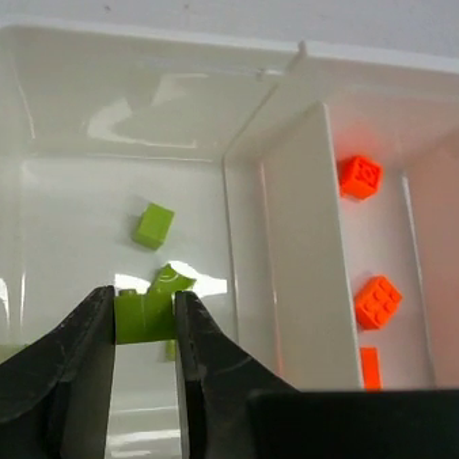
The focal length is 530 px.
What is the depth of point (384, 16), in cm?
33.1
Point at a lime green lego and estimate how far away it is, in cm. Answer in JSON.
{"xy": [154, 223], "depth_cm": 24.4}
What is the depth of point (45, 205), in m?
0.249
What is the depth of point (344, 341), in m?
0.203
